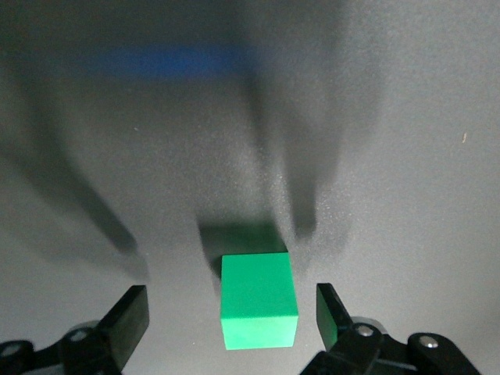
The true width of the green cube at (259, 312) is 34 mm.
